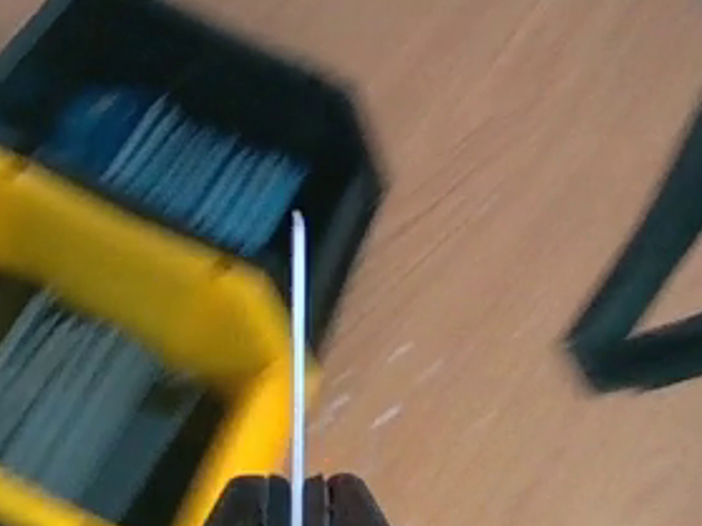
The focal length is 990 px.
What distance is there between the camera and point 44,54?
0.414 meters

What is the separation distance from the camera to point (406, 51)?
603 mm

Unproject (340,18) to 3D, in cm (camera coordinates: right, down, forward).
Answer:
(-0.6, -15.0, 59.8)

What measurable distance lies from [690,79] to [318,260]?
1.215ft

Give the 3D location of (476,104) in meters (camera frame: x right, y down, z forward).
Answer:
(0.076, -0.097, 0.601)

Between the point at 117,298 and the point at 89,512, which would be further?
the point at 117,298

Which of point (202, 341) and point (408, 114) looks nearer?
point (202, 341)

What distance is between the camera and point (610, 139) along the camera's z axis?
2.058ft

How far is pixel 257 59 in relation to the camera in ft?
1.487

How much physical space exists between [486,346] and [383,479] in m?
0.097

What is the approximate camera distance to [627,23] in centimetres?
70.3

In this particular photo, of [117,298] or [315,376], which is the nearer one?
[117,298]

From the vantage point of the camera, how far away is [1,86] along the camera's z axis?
1.276 feet

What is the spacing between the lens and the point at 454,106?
59.2cm

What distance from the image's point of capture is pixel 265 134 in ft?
1.577

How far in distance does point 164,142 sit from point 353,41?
0.564 feet

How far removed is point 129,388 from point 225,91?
0.152 m
